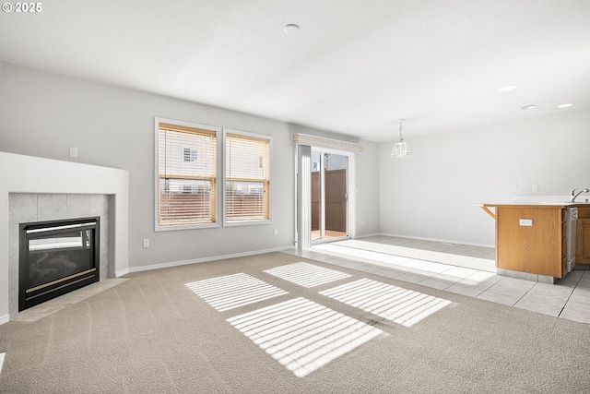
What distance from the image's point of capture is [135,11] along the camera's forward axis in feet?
7.99

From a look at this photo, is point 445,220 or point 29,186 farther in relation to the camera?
point 445,220

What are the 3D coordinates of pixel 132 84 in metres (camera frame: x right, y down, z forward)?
(-2.20, -1.52, 3.99)

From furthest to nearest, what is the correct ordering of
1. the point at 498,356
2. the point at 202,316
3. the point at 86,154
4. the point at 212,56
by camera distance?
1. the point at 86,154
2. the point at 212,56
3. the point at 202,316
4. the point at 498,356

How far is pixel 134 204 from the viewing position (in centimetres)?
420

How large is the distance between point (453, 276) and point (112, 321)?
3.88 meters

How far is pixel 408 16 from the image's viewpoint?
250 centimetres

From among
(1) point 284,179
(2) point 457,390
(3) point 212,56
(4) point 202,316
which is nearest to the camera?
(2) point 457,390

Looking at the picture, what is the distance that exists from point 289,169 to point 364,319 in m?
3.91

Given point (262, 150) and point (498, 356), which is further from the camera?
point (262, 150)

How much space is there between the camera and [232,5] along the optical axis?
2371mm

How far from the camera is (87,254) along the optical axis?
3.61m

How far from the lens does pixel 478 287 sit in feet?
11.2

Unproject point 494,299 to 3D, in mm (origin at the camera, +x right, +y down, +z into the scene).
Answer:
(2042, 1047, 3021)

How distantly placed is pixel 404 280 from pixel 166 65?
384 cm

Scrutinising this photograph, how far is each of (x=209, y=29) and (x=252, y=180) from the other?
3.04 meters

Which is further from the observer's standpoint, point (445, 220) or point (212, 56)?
point (445, 220)

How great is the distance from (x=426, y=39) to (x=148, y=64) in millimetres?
2993

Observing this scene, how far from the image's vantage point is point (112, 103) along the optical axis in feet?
13.2

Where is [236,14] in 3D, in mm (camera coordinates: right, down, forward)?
(-491, -1532, 2479)

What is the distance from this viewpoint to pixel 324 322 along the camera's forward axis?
8.13 feet

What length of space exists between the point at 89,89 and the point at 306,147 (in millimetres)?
3790

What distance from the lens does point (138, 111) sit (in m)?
4.25
